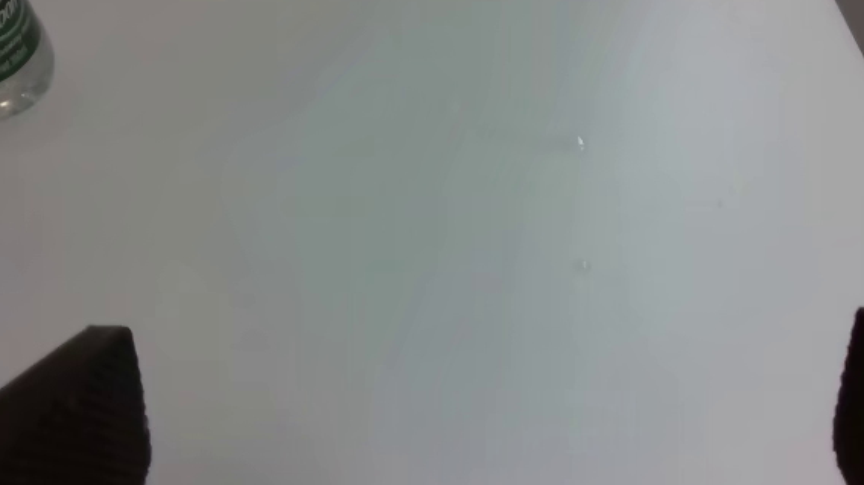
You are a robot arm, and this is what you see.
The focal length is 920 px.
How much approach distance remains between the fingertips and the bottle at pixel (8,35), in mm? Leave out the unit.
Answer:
286
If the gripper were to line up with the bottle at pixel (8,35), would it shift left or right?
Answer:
left
